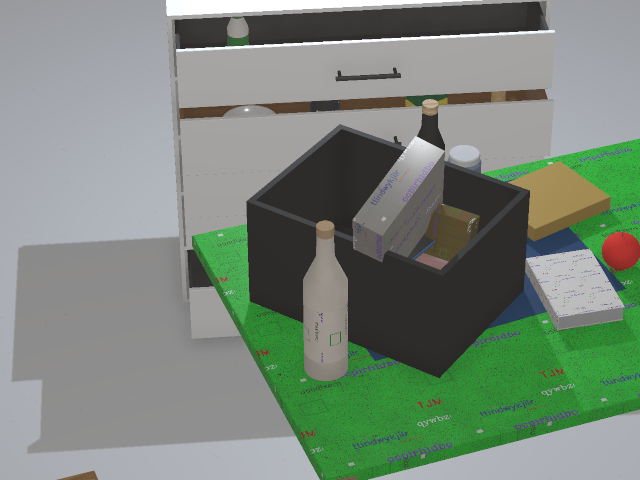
[request] Which is closer: the book at [574, 289], the spot at pixel [113, 3]?
[reply] the book at [574, 289]
[request] is the bottle at [325, 311] more distant from the lens than the spot at pixel [86, 184]
Yes or no?
[reply] no
[request] Judging by depth only, is the spot at pixel [590, 284] nearer to the viewer than the spot at pixel [295, 150]? Yes or no?
[reply] yes
